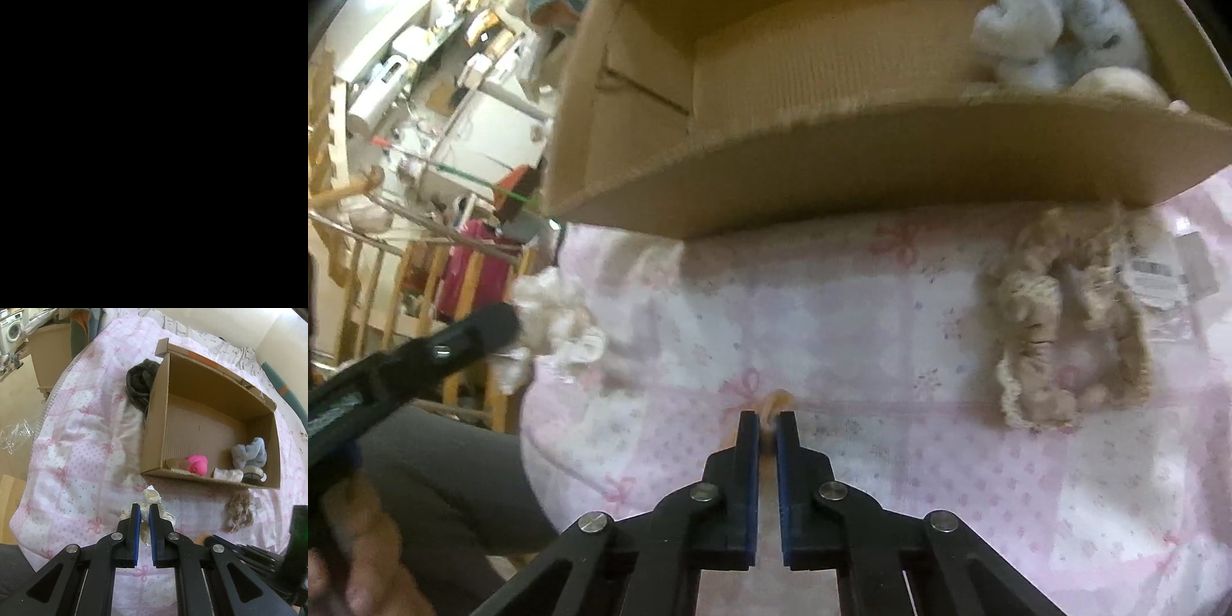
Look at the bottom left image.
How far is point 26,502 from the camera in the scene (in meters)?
0.166

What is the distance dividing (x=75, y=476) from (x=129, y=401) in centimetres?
18.9

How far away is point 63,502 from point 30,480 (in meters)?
0.082

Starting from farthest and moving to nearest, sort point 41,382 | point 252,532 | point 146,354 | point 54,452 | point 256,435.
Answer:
1. point 41,382
2. point 146,354
3. point 256,435
4. point 252,532
5. point 54,452

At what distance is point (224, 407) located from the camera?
296mm

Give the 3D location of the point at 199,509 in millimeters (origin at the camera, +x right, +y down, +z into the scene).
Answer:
(78, 79, 230)

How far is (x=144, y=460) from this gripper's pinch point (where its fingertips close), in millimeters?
100

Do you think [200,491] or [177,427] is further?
[177,427]

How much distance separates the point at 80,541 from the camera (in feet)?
0.510

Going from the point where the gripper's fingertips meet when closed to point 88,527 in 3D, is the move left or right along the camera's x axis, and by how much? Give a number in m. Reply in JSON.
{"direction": "left", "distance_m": 0.080}

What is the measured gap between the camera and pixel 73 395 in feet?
0.844

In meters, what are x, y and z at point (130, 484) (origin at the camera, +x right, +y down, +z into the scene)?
(-0.035, 0.033, 0.212)

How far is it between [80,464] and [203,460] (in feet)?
0.673

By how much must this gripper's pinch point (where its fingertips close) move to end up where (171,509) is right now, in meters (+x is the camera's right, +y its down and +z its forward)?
(0.037, 0.031, 0.087)

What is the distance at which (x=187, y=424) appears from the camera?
28.4 centimetres

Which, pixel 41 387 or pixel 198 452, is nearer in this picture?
pixel 198 452

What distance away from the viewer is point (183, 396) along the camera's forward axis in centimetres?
28.8

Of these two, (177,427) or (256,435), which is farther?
(256,435)

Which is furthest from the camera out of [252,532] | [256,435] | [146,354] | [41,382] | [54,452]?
[41,382]

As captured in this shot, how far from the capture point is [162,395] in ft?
0.581

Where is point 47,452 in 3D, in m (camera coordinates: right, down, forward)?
(-0.190, -0.021, 0.210)

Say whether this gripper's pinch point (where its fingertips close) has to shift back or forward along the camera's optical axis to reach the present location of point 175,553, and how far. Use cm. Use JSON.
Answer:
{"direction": "back", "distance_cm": 5.7}

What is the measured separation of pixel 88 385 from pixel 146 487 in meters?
0.247

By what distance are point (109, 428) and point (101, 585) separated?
0.248 meters

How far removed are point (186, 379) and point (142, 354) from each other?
0.264 metres

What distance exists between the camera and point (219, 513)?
0.784 feet

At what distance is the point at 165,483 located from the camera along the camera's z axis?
0.232 m
